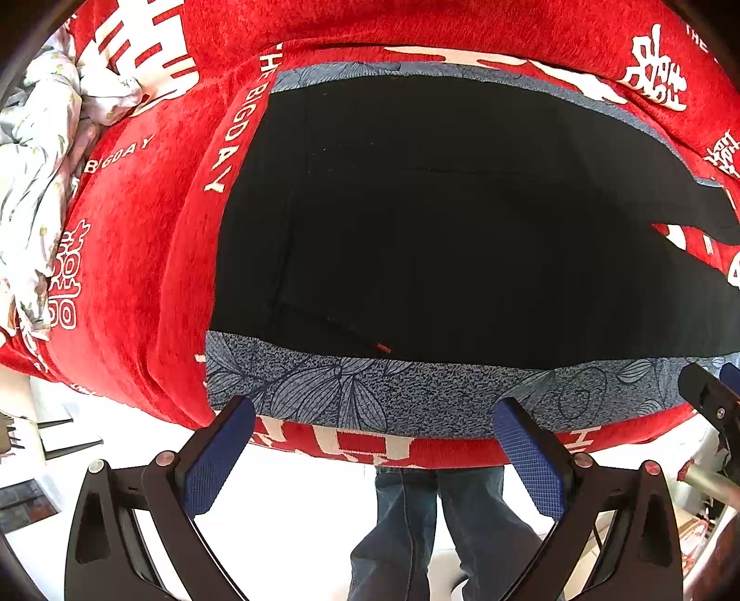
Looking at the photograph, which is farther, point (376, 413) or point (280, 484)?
point (280, 484)

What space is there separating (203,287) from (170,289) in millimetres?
54

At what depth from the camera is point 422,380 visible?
17.6 cm

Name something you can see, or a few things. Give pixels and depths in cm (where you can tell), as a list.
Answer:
- grey-blue leaf-print cloth [370,393]: 18.1 cm
- crumpled white floral sheet [36,175]

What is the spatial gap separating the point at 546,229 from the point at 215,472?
23.2 centimetres

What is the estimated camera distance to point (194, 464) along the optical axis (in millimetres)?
63

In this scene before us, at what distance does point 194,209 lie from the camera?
236 mm

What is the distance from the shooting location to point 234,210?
204 millimetres

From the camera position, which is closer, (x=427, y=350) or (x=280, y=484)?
(x=427, y=350)

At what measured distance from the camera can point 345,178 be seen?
19.2cm

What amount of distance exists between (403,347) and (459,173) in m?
0.131

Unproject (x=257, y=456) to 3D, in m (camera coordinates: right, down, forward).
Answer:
(-0.346, 0.435, 0.749)

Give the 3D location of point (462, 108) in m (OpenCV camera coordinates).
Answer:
(0.081, -0.183, 0.196)

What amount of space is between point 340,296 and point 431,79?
0.233 meters

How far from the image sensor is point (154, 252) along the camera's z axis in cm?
25.2

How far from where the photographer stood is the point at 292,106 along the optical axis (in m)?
0.218

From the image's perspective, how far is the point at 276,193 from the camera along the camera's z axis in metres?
0.198
